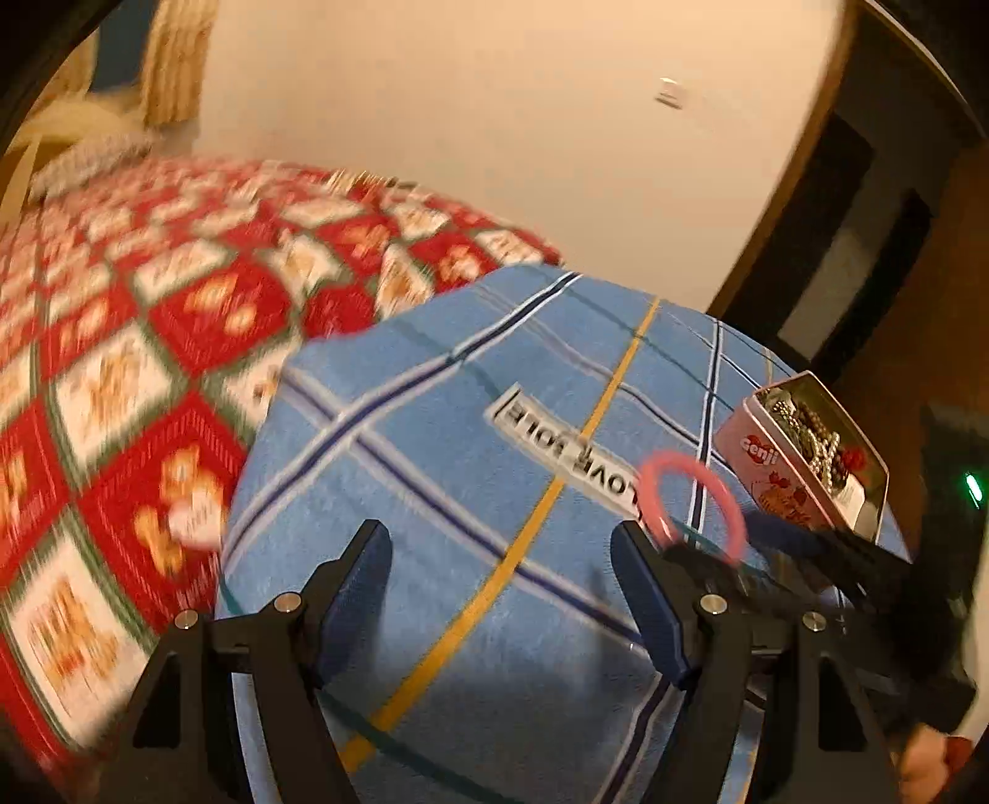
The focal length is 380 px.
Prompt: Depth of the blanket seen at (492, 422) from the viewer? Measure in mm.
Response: 181 millimetres.

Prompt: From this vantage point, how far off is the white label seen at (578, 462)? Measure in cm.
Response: 18.9 centimetres.

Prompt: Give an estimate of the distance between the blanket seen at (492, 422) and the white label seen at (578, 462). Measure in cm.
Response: 4.8 centimetres.

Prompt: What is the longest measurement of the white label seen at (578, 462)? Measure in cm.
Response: 8.9 centimetres.

